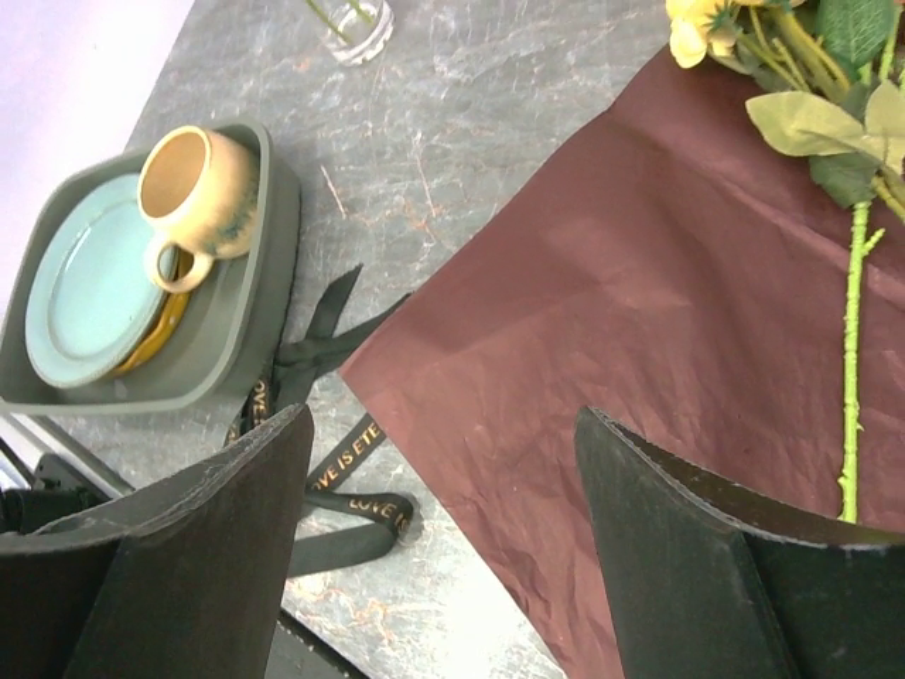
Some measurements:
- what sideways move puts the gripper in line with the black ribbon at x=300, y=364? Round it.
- left by 12 cm
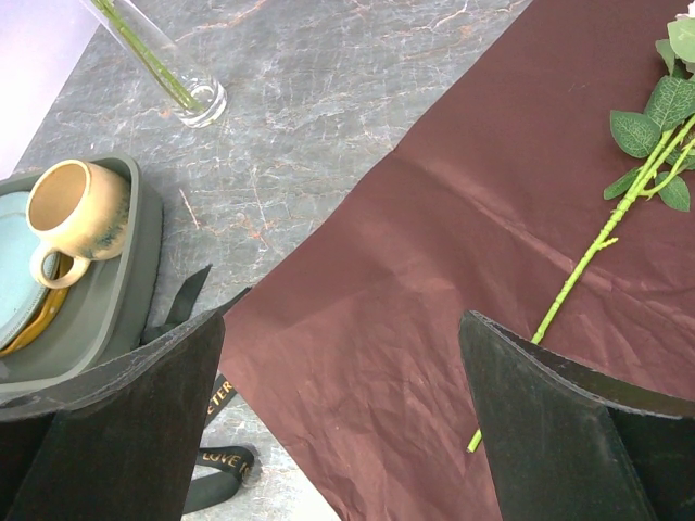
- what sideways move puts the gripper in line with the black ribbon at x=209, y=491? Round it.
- left by 11 cm
